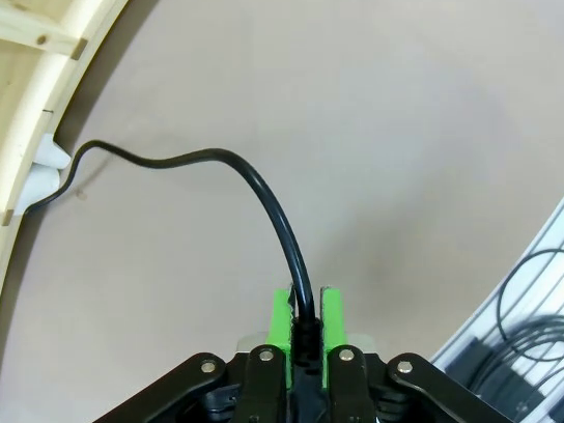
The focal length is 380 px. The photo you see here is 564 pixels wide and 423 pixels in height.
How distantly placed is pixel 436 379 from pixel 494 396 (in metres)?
0.427

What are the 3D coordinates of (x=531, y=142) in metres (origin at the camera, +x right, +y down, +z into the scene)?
(0.194, -0.054, 0.243)

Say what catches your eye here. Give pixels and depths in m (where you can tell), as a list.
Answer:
- cable [264,186]
- wooden shelf [0,108]: 0.300 m

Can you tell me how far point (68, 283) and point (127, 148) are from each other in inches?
6.91

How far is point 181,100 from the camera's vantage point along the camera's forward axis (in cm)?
31.8

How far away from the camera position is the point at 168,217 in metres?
0.332

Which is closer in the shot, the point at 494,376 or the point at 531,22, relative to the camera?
the point at 531,22

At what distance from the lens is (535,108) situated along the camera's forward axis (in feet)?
0.785

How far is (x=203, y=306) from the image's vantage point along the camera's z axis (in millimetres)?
331

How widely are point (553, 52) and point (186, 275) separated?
37.6cm

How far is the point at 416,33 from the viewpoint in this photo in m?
0.260

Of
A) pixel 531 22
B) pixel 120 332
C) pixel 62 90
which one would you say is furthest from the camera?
pixel 120 332

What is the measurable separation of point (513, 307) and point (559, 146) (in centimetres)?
23.7

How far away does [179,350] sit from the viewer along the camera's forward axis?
34.3 centimetres

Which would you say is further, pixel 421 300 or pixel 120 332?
pixel 120 332

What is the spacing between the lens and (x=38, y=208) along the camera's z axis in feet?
1.245

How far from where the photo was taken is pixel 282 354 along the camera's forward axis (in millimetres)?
103

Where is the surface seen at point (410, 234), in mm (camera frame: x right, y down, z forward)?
(98, 18, 277)
